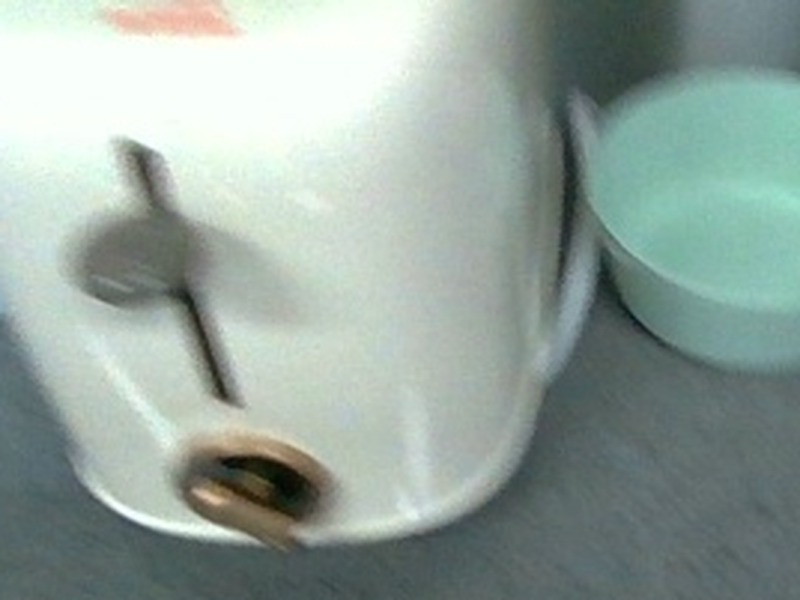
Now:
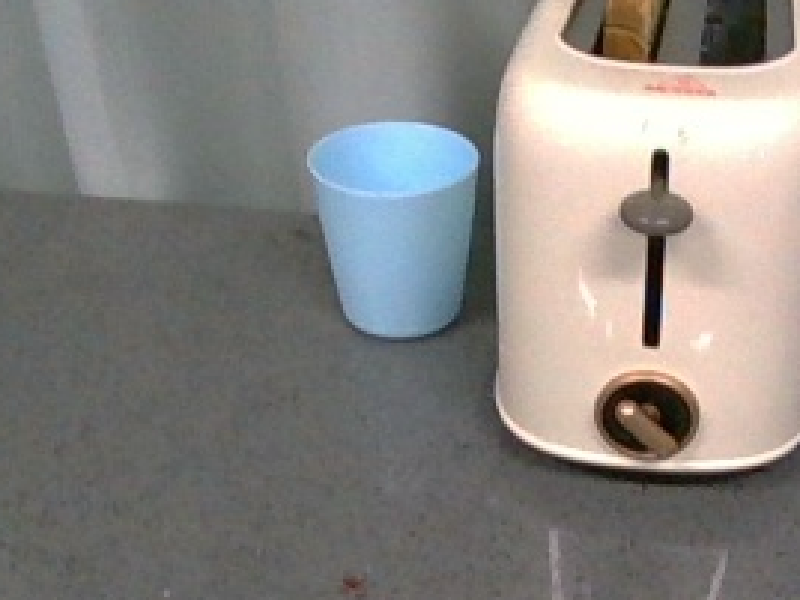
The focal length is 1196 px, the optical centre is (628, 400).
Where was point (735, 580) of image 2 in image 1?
out of view
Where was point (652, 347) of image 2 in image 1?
[228, 404]
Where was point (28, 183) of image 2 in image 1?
out of view
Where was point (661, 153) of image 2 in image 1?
[140, 148]
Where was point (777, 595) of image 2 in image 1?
out of view
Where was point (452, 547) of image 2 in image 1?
out of view
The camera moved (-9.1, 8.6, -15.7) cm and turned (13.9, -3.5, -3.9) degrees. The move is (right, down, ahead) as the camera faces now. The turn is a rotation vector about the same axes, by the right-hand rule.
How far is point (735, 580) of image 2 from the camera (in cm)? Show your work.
In image 1: out of view, so can't triangulate
Estimated depth: about 45.6 cm
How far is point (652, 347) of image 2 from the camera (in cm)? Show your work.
In image 1: (228, 404)
Lens distortion: small
Without the rotation = (228, 404) rotated by (-13.9, 3.5, 3.9) degrees = (289, 672)
Parallax in x = 289 - 652 = -363 px
Pixels from centre = 289 - 628 = -339 px
Depth = (focal length * move right - pixels from centre * move ahead) / parallax = (1196 * (-9.1) - (-339) * (-15.7)) / (-363) = (-10883.6 - 5322.3) / (-363) = -16205.9 / (-363) = 44.6 cm
